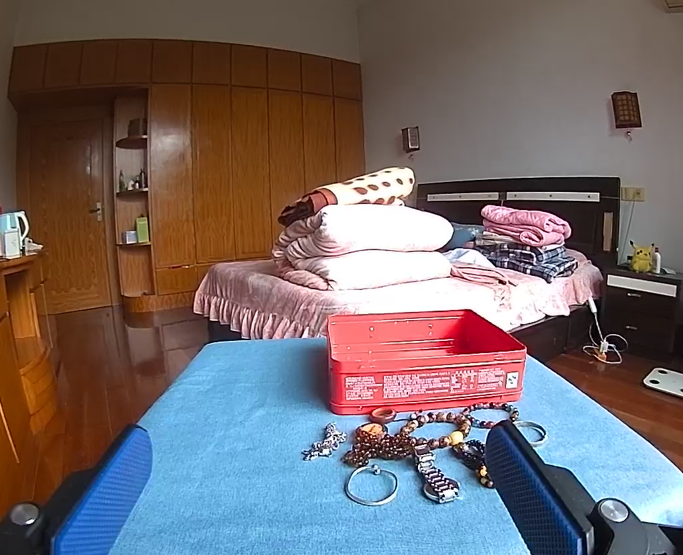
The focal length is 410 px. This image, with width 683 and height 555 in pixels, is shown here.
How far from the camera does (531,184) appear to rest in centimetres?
276.1

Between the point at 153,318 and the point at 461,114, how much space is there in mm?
3188

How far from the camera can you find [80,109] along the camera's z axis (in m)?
3.226

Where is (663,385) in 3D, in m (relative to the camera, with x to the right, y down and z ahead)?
(1.520, 0.464, 1.441)

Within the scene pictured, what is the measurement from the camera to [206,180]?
139.39 inches

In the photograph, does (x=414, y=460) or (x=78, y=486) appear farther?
(x=414, y=460)

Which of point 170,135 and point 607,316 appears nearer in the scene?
point 607,316

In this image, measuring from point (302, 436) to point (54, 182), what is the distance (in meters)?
4.057

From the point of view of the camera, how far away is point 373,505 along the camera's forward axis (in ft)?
0.978

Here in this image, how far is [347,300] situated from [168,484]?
3.531 feet

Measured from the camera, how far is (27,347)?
1435 millimetres

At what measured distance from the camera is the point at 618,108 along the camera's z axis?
2108mm

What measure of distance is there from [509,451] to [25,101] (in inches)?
166.22

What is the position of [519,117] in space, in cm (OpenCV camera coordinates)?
(137.8, -124.5, 280.8)

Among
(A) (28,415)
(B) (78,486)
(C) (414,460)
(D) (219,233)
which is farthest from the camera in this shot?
(D) (219,233)

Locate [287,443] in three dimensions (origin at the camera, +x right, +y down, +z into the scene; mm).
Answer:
(-55, 172, 401)

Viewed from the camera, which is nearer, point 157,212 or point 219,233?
point 157,212

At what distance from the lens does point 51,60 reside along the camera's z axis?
8.508ft

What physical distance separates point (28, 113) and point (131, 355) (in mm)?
2828

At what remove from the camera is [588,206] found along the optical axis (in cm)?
239.0

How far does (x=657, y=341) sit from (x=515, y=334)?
0.993 meters

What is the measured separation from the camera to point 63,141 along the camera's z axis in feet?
10.476

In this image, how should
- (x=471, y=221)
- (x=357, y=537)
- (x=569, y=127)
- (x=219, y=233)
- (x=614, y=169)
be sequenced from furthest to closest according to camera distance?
(x=219, y=233)
(x=471, y=221)
(x=569, y=127)
(x=614, y=169)
(x=357, y=537)
